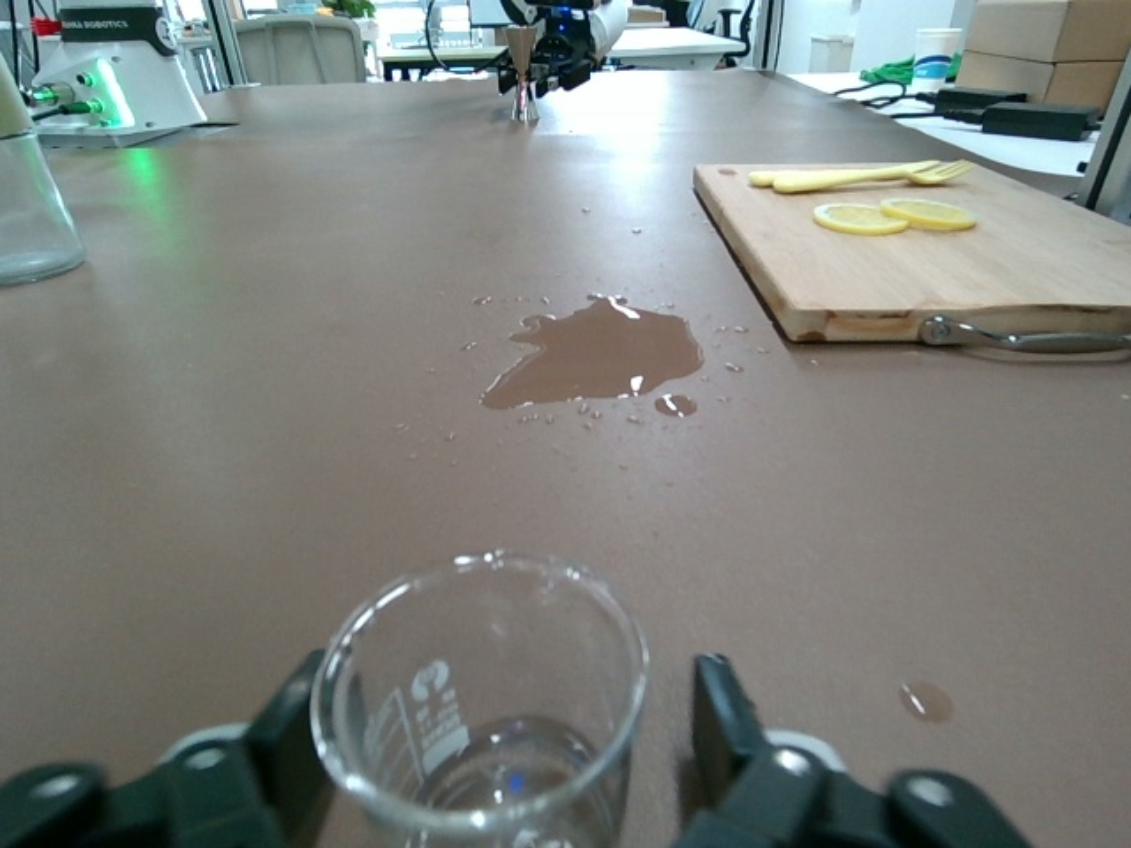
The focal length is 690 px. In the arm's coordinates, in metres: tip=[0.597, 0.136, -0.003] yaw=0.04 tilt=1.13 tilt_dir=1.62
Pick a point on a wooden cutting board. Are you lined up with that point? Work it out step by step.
Wooden cutting board: at (1043, 265)
Spot straight below the gripper: (525, 676)
Gap right in the picture ≈ 0.267 m
Gap up in the picture ≈ 0.240 m
Picture right, in the arm's axes = (cos(yaw), sin(yaw)) = (cos(0.04), sin(0.04)) = (0.999, 0.040)
Picture up, in the arm's axes = (-sin(yaw), cos(yaw)) = (-0.040, 0.999)
Move = gap right × picture right + gap up × picture up = 0.267 × (0.999, 0.040) + 0.240 × (-0.040, 0.999) = (0.257, 0.250) m
New position = tip + move = (0.597, 0.136) + (0.257, 0.250) = (0.854, 0.386) m
Length of the move = √(0.257² + 0.250²) = 0.359 m
Lined up (within 0.02 m)? 0.359 ≥ 0.02, so no
